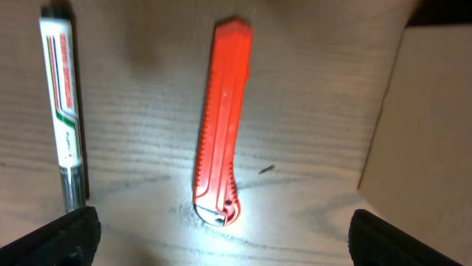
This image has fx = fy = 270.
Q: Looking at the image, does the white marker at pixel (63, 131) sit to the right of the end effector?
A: Nope
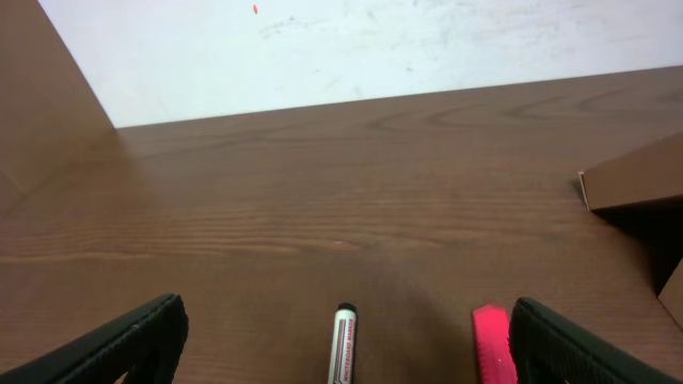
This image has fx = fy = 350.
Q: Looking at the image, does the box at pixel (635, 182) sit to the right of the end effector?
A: Yep
